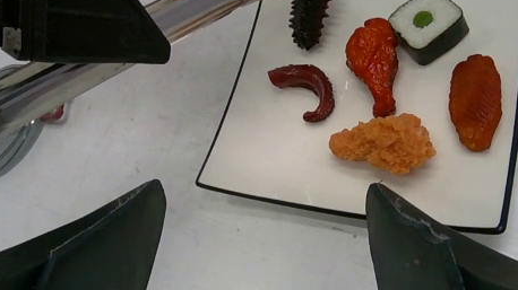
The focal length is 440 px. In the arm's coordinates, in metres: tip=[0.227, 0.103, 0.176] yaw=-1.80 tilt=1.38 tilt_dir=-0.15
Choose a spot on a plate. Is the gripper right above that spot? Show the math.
Plate: pixel (268, 156)
Spot straight below the gripper: (374, 277)
Error right in the picture: about -0.069 m
Error up in the picture: about 0.092 m
Picture right, in the arm's axes = (cos(yaw), sin(yaw)) = (cos(-1.80), sin(-1.80)) = (-0.227, -0.974)
Picture up, in the arm's axes = (-sin(yaw), cos(yaw)) = (0.974, -0.227)
Move = error right * picture right + error up * picture up = -0.069 * (-0.227, -0.974) + 0.092 * (0.974, -0.227) = (0.105, 0.046) m
New position = tip + move = (0.227, 0.103) + (0.105, 0.046) = (0.332, 0.149) m
Distance to move = sqrt(0.105^2 + 0.046^2) = 0.115 m
Lined up (within 0.02 m)? 0.115 >= 0.02, so no
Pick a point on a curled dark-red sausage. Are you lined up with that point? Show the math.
Curled dark-red sausage: pixel (309, 77)
Spot straight below the gripper: (374, 277)
Error right in the picture: about -0.031 m
Error up in the picture: about 0.148 m
Picture right, in the arm's axes = (cos(yaw), sin(yaw)) = (cos(-1.80), sin(-1.80)) = (-0.227, -0.974)
Picture up, in the arm's axes = (-sin(yaw), cos(yaw)) = (0.974, -0.227)
Move = error right * picture right + error up * picture up = -0.031 * (-0.227, -0.974) + 0.148 * (0.974, -0.227) = (0.151, -0.003) m
New position = tip + move = (0.227, 0.103) + (0.151, -0.003) = (0.378, 0.100) m
Distance to move = sqrt(0.151^2 + (-0.003)^2) = 0.151 m
Lined up (within 0.02 m)? 0.151 >= 0.02, so no
